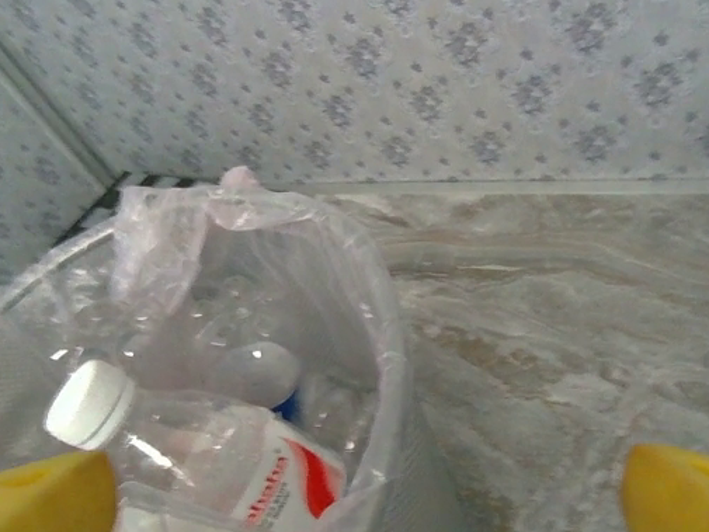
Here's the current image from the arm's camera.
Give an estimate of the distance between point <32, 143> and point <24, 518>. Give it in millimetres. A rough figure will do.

927

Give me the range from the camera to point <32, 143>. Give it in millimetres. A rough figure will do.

849

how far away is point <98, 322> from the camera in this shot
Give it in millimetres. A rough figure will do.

312

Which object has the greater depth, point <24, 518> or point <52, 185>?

point <52, 185>

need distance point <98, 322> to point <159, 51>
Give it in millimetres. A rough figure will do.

503

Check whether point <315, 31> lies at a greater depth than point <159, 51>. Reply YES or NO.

NO

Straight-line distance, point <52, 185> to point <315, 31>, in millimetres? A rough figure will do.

542

